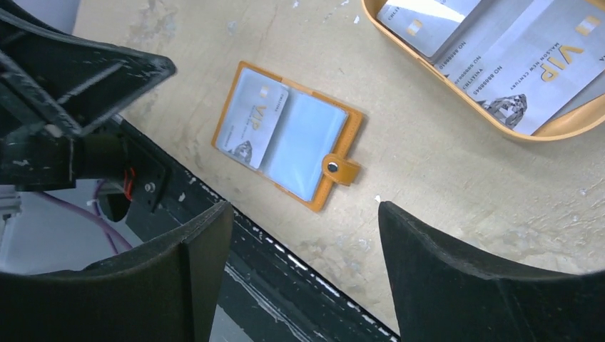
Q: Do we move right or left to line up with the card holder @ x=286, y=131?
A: Confirmed: left.
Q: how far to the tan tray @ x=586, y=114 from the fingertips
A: The gap is 199mm.
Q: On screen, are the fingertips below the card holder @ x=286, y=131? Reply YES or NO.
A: YES.
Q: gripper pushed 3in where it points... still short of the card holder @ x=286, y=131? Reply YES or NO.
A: YES.
